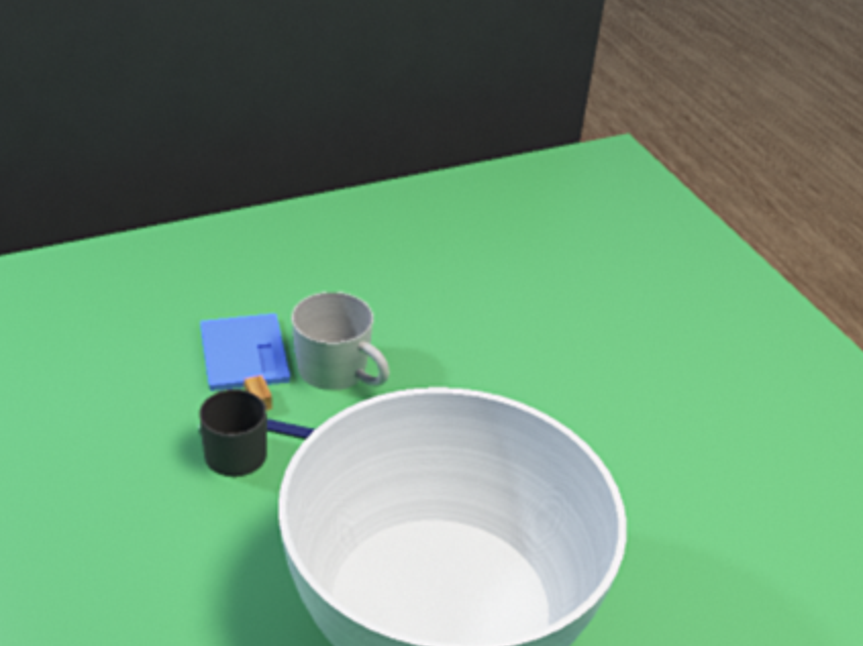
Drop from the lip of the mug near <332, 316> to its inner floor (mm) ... 62
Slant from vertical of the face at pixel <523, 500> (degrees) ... 22
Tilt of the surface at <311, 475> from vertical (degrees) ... 9
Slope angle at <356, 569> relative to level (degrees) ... 1
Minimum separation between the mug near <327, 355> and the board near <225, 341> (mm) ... 10
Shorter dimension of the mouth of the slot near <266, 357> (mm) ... 15
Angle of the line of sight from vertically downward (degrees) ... 51
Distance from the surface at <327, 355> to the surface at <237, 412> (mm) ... 103
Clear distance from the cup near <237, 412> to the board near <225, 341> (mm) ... 61
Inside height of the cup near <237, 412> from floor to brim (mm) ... 53
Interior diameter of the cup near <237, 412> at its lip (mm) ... 57
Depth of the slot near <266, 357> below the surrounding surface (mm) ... 5
